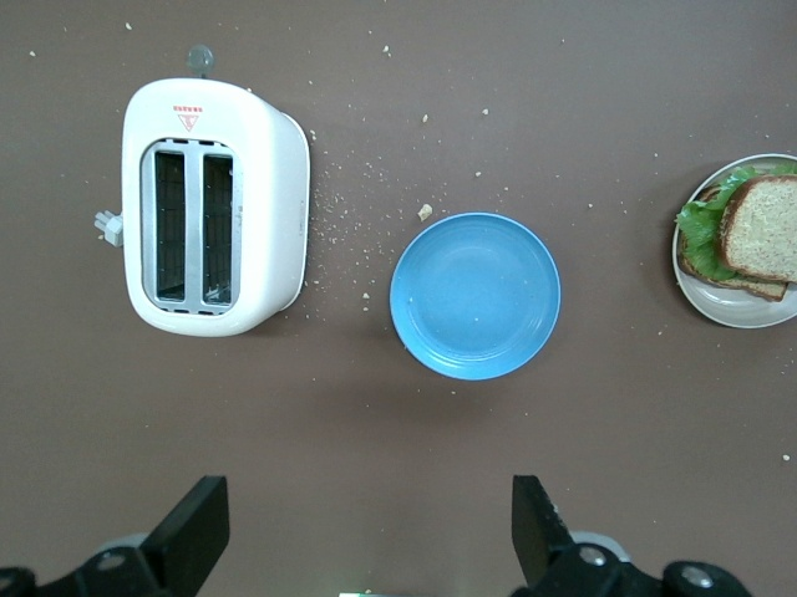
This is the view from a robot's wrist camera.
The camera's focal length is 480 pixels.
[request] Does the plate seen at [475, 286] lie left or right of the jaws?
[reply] right
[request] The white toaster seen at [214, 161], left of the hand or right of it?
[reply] left
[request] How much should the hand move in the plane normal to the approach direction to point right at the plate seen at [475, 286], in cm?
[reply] right: 9.6 centimetres and up: 4.6 centimetres
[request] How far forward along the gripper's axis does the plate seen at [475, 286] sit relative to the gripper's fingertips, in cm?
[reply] 41.6 centimetres
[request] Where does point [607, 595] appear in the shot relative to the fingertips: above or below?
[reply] below
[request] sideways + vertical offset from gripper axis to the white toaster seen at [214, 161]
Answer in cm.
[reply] left: 15.2 centimetres and up: 16.3 centimetres
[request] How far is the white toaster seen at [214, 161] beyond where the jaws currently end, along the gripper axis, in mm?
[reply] 266 millimetres
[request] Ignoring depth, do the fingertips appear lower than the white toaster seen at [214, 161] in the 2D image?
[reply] yes
